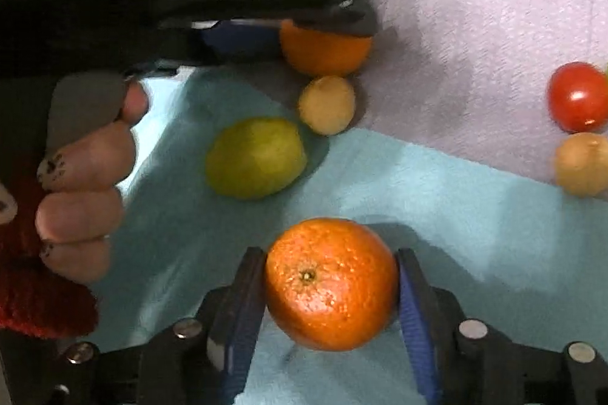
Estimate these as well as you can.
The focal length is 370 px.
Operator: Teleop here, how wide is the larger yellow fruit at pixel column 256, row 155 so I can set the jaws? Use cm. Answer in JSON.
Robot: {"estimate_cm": 4.3}
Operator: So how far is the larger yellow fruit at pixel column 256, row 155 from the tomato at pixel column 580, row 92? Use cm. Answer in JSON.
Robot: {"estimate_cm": 13.4}
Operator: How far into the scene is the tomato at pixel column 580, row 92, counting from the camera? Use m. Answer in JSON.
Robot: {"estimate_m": 0.125}
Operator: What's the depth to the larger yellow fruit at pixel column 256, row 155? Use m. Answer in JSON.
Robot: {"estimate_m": 0.145}
